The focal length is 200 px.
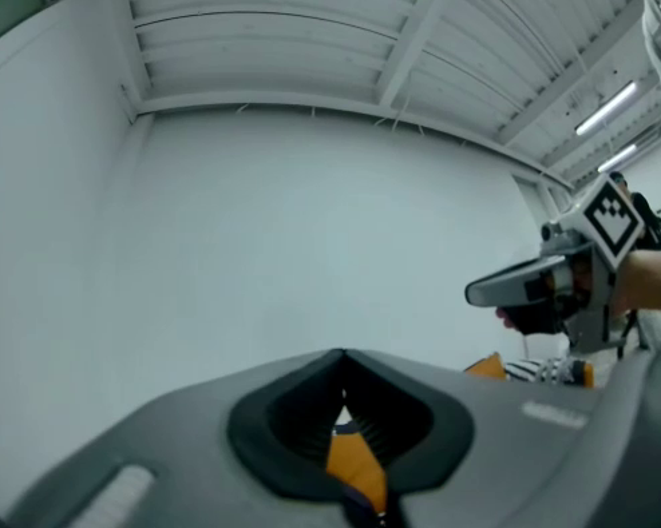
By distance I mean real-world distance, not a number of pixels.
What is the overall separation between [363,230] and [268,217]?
56.4 cm

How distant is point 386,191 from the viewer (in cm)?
134.2

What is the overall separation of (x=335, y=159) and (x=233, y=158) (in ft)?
2.251

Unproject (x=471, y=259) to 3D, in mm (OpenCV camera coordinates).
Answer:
(1099, -21, 1388)

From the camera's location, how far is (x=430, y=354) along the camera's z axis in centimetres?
109.6

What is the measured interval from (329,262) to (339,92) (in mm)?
1358

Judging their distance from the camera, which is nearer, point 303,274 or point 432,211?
point 303,274

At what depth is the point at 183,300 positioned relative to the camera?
84.3 cm

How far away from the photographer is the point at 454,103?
1.497 m

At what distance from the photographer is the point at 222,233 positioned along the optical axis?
38.75 inches

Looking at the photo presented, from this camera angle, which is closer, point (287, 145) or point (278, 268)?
point (278, 268)

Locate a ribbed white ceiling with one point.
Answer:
(274, 34)

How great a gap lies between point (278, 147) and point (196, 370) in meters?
1.393

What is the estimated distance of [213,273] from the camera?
3.015ft

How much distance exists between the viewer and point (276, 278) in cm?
99.9

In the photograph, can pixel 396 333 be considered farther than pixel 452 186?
No

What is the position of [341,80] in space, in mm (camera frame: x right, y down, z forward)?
(90, -1471, 1264)

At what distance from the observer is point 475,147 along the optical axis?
1980 mm
